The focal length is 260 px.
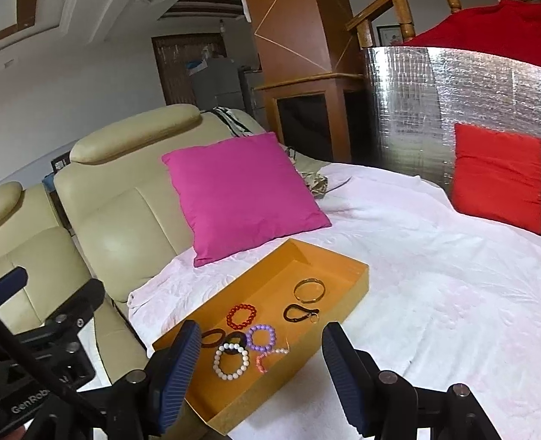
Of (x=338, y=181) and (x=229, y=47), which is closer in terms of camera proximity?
(x=338, y=181)

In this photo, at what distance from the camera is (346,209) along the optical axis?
0.806 m

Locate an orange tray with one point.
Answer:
[358,274]

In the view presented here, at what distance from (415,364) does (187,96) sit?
500.1cm

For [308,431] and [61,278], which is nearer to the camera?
[308,431]

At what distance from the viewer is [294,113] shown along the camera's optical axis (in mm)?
1161

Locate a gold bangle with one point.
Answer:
(309,290)

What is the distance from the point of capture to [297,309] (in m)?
0.458

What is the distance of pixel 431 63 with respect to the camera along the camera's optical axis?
2.595 feet

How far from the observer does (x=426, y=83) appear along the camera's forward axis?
0.854 metres

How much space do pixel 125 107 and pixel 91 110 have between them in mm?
567

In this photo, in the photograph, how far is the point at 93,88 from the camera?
3042 millimetres

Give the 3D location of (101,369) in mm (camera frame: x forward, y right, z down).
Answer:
(383, -338, 287)

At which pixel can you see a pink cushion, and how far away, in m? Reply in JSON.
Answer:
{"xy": [242, 193], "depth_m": 0.699}

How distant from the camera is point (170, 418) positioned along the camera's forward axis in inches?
2.80

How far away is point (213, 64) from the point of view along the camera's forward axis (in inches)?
156.97

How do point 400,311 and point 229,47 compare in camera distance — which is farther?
point 229,47

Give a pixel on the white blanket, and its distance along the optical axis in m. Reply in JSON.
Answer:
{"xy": [448, 297], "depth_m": 0.403}

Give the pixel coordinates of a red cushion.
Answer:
(499, 174)

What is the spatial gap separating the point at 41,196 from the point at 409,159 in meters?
1.531

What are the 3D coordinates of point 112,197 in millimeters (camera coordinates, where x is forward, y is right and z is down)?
(720, -490, -86)

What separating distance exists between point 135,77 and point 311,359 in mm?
4692
